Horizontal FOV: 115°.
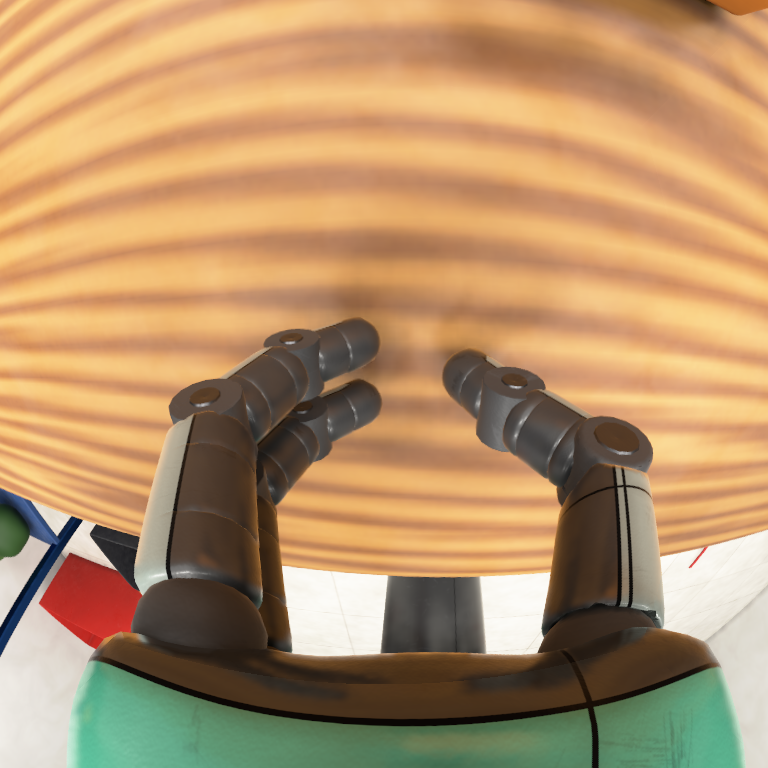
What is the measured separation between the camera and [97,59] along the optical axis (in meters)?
0.081

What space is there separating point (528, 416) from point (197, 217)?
0.418 feet

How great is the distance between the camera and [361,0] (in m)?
0.077

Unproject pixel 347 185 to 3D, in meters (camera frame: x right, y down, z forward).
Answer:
(-0.012, -0.064, 0.111)

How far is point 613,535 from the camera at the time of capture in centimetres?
5.4

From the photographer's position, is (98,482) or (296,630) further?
(296,630)

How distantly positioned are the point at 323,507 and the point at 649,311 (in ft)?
0.577

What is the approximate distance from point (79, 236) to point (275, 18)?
0.392 feet

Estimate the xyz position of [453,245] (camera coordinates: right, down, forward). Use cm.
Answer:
(2.3, -4.5, 11.8)

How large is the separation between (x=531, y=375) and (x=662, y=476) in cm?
13.2

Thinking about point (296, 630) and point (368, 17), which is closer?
point (368, 17)

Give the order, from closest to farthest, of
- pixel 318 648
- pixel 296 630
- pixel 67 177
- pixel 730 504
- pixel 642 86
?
pixel 642 86, pixel 67 177, pixel 730 504, pixel 296 630, pixel 318 648

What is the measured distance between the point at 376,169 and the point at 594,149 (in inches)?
2.87

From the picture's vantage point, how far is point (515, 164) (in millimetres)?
102

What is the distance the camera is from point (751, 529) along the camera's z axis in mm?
191

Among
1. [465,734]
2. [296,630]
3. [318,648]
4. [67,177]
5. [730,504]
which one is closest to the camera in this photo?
[465,734]

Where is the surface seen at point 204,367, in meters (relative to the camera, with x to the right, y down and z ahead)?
(-0.076, -0.007, 0.151)

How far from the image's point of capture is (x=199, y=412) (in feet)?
0.237

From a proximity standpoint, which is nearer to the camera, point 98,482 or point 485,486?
point 485,486

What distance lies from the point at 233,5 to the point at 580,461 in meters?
0.174

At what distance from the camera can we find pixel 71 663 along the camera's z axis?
73.38 inches

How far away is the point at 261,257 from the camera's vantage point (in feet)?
0.410

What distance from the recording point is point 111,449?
0.186 metres
